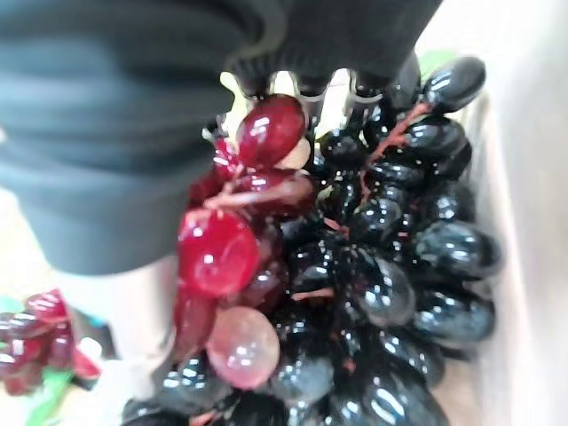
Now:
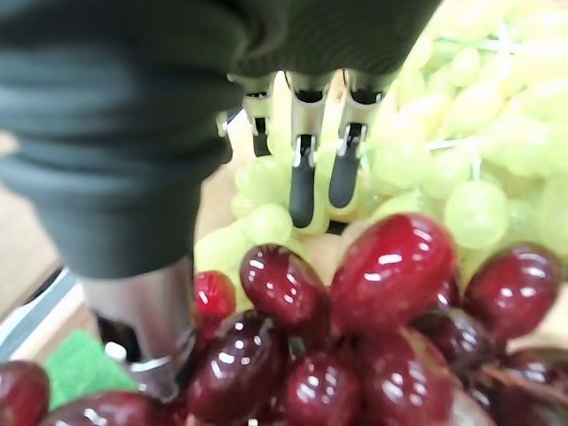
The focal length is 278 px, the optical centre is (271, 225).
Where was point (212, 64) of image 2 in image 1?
on the gripper
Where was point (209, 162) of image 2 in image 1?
on the gripper
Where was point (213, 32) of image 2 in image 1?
on the gripper
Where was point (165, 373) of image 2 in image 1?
on the gripper
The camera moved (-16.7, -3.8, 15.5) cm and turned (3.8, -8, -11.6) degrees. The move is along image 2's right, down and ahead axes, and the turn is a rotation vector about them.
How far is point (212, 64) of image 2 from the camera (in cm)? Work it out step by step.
Match in image 1: it moves with the camera, so can't triangulate
Estimated depth ≈ 5.3 cm
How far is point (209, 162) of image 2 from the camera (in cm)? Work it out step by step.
Match in image 1: it moves with the camera, so can't triangulate
Estimated depth ≈ 6.1 cm
